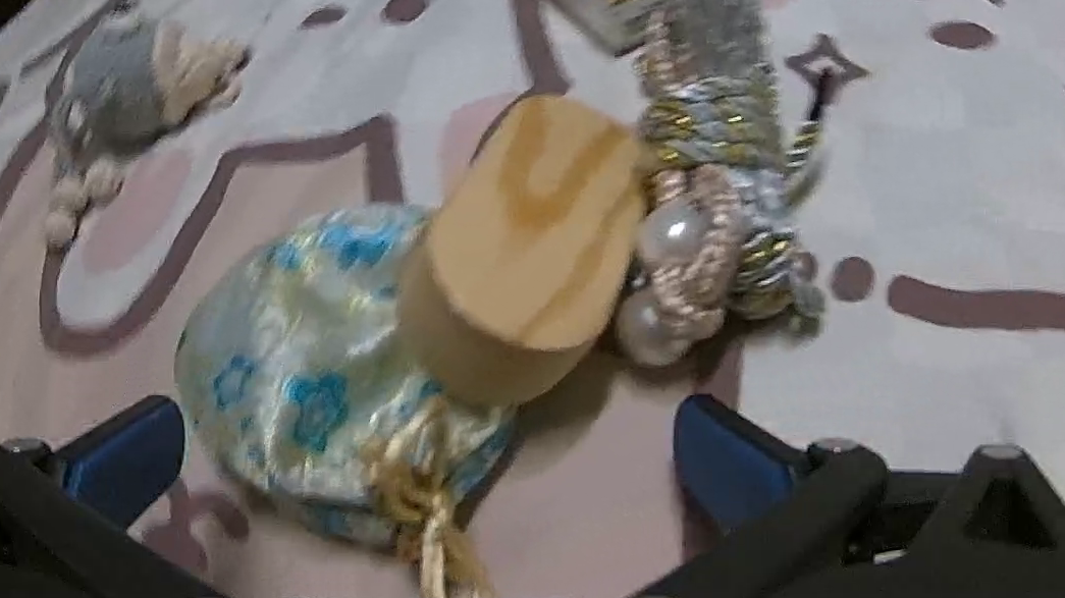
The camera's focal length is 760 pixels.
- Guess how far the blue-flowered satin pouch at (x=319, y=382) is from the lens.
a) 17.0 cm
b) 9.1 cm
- a) 17.0 cm
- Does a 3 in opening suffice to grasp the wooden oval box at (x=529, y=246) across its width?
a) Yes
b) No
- a) Yes
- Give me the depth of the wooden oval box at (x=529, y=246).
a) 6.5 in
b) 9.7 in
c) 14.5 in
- a) 6.5 in
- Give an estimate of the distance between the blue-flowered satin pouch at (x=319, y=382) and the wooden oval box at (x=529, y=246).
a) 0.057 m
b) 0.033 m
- a) 0.057 m
